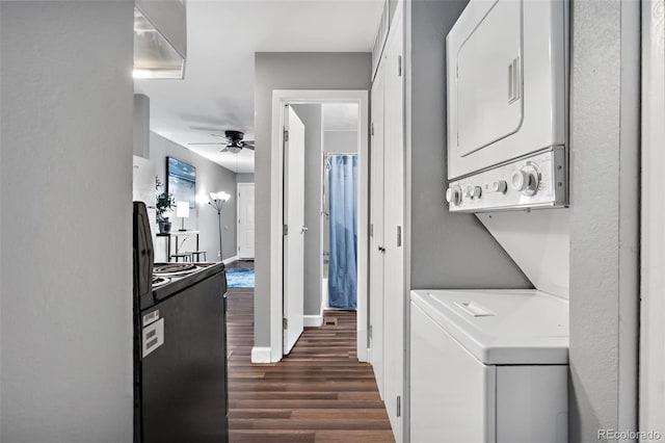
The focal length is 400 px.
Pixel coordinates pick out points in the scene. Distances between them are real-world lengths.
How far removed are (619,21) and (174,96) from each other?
457cm

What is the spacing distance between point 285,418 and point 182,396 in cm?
114

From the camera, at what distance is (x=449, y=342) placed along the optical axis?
1055 mm

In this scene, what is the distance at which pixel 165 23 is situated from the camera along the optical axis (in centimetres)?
109

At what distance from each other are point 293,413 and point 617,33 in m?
2.25

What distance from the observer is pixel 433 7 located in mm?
1560

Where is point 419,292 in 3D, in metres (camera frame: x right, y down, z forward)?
(0.32, 0.26, 1.47)

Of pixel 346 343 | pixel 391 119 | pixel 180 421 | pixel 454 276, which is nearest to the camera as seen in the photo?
pixel 180 421

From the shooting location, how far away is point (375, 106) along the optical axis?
2859mm

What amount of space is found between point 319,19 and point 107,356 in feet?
8.18

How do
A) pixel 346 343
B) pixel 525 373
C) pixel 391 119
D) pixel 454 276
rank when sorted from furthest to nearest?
pixel 346 343 → pixel 391 119 → pixel 454 276 → pixel 525 373

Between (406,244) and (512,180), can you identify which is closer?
(512,180)

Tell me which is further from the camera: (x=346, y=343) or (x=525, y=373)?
(x=346, y=343)

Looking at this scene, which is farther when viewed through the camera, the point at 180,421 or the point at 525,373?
the point at 180,421

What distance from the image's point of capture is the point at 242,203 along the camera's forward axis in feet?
36.6

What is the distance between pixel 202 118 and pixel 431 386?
5.12m

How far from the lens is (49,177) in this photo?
60 centimetres

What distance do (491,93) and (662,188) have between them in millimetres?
626

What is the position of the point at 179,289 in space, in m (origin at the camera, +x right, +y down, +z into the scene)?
(-0.47, 0.21, 1.25)

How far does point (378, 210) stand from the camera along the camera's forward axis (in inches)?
103

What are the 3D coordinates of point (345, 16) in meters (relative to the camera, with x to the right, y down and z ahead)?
(0.08, -1.32, 2.60)

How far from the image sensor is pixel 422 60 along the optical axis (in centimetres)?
155

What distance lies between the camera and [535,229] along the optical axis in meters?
1.19
